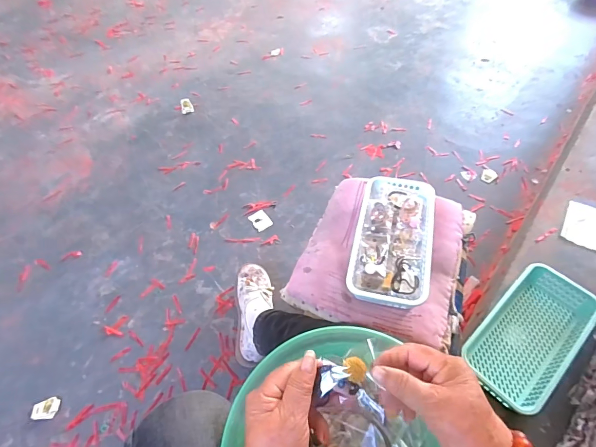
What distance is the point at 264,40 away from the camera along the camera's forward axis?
68.48 inches

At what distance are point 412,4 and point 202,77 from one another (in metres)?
1.275

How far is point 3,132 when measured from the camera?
1.373m

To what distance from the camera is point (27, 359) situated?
2.906ft

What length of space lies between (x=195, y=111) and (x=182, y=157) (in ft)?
0.859

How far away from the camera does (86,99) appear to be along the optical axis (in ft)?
4.943

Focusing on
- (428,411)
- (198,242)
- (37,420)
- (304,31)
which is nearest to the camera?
(428,411)

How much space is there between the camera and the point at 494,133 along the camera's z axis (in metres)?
1.283

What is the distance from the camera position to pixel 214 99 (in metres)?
1.456

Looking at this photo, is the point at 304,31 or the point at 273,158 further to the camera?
the point at 304,31

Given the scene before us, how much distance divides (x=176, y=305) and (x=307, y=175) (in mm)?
567

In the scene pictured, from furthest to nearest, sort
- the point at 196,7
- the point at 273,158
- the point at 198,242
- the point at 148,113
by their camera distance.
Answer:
the point at 196,7
the point at 148,113
the point at 273,158
the point at 198,242

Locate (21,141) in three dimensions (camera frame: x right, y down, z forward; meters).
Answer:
(-1.019, -0.304, 1.342)

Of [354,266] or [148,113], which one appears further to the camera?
[148,113]

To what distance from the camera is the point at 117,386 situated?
82.1cm

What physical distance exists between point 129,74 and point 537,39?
1918 mm

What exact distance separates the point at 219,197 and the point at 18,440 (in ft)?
2.434

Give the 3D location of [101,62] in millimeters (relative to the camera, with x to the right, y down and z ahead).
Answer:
(-914, -751, 1681)

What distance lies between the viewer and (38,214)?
3.737 feet

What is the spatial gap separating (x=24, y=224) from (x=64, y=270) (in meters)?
0.265

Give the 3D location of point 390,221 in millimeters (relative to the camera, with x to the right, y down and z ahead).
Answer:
(174, -5, 672)

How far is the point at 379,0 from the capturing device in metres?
2.053

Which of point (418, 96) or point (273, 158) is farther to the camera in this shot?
point (418, 96)
